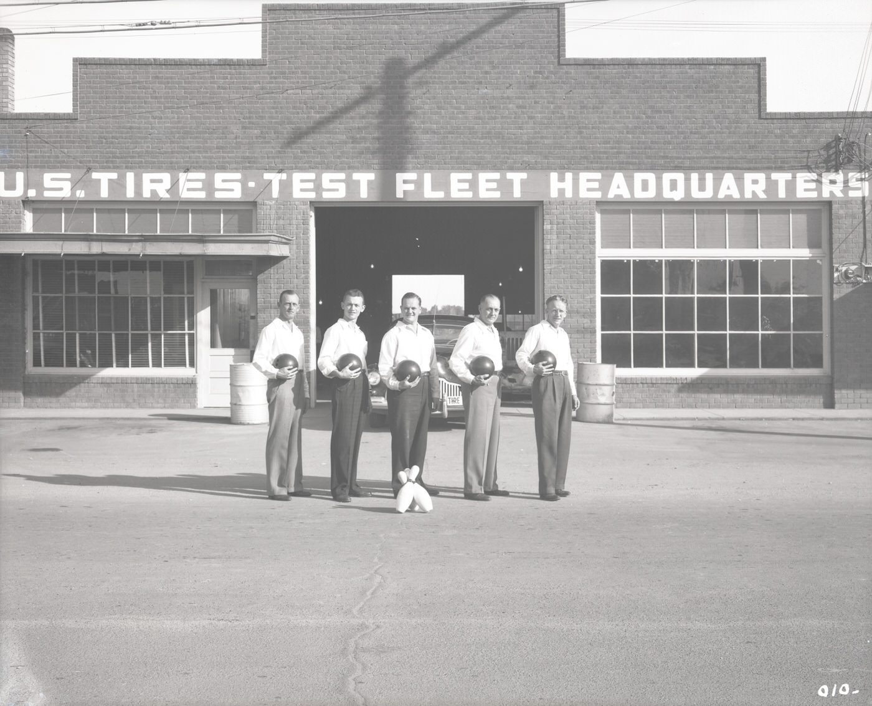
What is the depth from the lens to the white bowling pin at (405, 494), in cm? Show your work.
Opposite edges: (408, 469), (403, 513)
Real size across the line of sight ≈ 38.7 cm
Apparent size = √((408 − 403)² + (513 − 469)²) = 44 px
Focal length ≈ 970 px
Distance = focal length × real size ÷ apparent size = 970 × 38.7 ÷ 44 = 853.2 cm
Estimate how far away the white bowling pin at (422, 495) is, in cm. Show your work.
Opposite edges: (417, 482), (423, 512)
Real size across the line of sight ≈ 26.5 cm
Apparent size = √((423 − 417)² + (512 − 482)²) = 31 px
Distance = focal length × real size ÷ apparent size = 970 × 26.5 ÷ 31 = 829.2 cm
